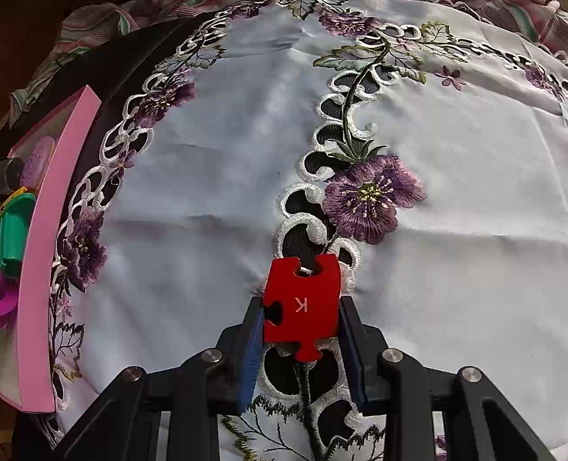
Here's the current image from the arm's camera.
The surface at [461, 160] nearer to the lens than the surface at [344, 352]? Answer yes or no. -> No.
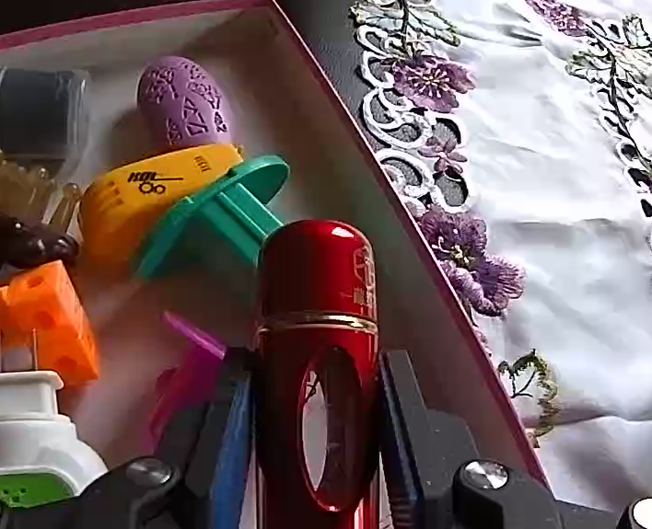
The surface at [247, 131] nearer to the lens than the surface at [20, 314]? Answer yes or no. -> No.
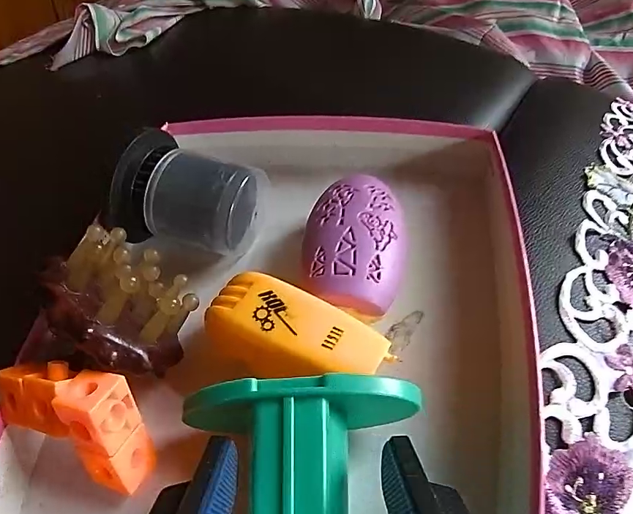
The surface at [301, 74] nearer to the lens than the surface at [617, 208]? Answer yes or no. -> No.
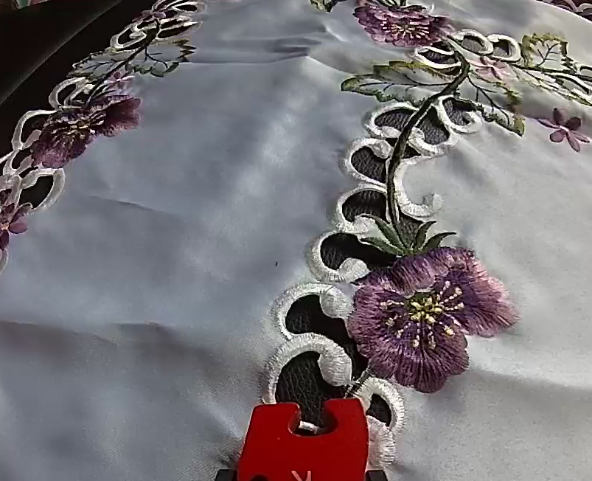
The surface at [384, 243] nearer to the lens than the surface at [82, 338]? Answer yes or no. -> No.
